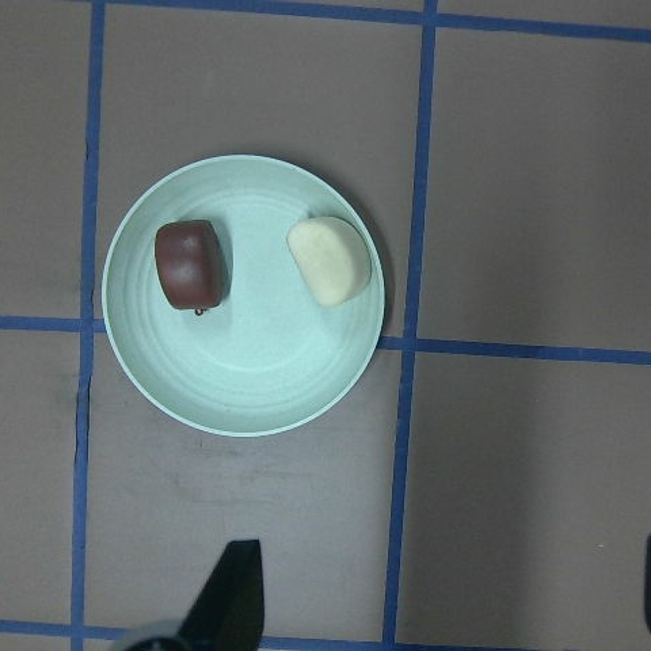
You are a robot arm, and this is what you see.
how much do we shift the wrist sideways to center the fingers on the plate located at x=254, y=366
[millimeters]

Left: 124 mm

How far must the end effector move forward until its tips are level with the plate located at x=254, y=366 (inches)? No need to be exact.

About 12 in

